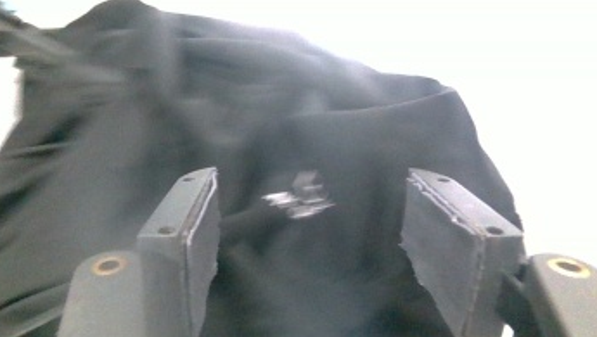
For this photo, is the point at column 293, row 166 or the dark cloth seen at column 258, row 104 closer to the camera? point at column 293, row 166
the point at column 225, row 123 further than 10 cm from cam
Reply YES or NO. YES
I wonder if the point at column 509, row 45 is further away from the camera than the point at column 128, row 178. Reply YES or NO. YES
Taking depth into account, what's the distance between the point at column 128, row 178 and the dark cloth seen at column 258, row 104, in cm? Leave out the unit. 8.0
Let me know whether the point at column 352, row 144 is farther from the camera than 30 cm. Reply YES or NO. NO
